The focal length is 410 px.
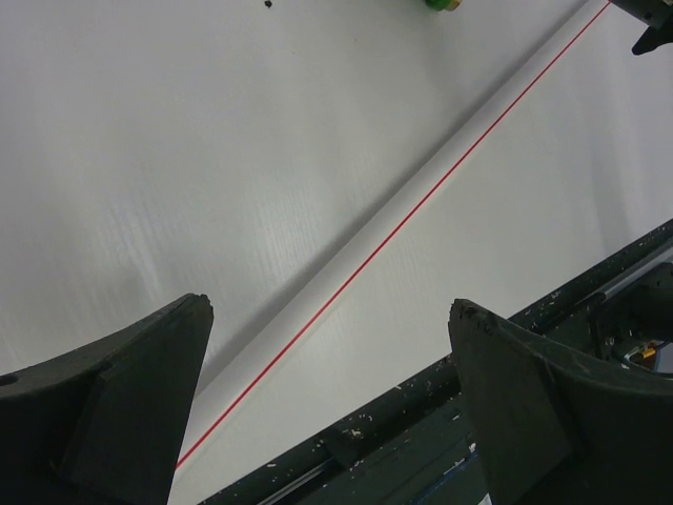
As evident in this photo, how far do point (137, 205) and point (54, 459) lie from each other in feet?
0.582

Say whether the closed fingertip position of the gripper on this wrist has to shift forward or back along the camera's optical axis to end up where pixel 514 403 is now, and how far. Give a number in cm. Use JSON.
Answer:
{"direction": "back", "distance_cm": 5.4}

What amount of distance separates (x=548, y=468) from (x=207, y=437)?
188 millimetres

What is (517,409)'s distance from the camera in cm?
9.3

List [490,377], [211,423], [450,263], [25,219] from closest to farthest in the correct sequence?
[490,377]
[25,219]
[211,423]
[450,263]

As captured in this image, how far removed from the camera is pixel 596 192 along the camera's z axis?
46.1cm

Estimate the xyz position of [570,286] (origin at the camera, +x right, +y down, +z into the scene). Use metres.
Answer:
(0.251, 0.034, 0.442)

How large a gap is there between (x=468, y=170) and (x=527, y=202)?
0.282 feet

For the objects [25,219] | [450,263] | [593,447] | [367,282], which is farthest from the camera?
[450,263]

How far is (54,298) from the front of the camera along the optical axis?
0.204 meters

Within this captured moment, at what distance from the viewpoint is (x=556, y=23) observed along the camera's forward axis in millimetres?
416

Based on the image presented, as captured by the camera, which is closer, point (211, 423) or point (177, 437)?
point (177, 437)

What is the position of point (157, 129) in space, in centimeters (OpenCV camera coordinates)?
(-10.0, -6.9, 22.7)

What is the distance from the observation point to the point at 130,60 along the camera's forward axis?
219mm

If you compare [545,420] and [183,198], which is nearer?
[545,420]

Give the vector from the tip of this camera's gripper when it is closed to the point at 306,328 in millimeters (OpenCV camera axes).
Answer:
(-15, 27, 102)

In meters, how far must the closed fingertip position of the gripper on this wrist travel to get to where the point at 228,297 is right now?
0.118

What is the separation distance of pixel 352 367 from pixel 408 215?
0.381 ft

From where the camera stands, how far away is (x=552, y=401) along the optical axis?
78 mm

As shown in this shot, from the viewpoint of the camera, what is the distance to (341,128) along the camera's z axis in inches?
11.35

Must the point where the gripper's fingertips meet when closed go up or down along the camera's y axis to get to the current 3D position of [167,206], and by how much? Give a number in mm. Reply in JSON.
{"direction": "up", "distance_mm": 45}

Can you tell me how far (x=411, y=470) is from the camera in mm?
326

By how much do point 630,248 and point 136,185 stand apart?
555mm

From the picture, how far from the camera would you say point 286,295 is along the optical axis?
269 mm

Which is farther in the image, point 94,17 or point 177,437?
point 94,17

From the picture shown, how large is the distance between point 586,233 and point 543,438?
443 millimetres

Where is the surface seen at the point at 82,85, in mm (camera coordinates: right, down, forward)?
(-130, -86, 208)
